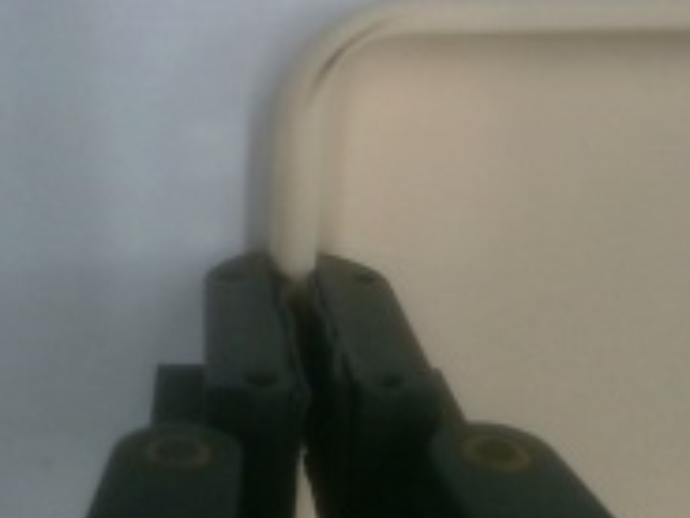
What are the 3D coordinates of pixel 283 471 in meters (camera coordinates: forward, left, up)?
(0.074, 0.006, -0.019)

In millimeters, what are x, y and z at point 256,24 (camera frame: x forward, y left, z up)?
(104, 11, 30)

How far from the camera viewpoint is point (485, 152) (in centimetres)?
11.5

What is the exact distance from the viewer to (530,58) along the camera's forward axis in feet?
0.371

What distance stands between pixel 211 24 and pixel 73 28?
1.8 cm

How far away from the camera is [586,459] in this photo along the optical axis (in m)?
0.120

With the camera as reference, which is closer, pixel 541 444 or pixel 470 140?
pixel 541 444

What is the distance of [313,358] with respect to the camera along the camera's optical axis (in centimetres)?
8.6

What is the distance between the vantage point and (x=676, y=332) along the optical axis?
128 mm

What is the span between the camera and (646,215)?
12.2 cm

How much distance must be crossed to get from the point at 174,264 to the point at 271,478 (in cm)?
4.3

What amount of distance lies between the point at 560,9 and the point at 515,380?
0.051 metres

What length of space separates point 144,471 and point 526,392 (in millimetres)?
72

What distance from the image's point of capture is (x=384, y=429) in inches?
2.88

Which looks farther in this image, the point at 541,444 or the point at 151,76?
the point at 151,76

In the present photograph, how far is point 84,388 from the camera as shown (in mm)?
110

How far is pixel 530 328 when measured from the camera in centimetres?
12.3

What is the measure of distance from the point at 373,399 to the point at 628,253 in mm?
64

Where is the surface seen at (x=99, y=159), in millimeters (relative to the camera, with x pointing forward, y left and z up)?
(104, 32, 13)
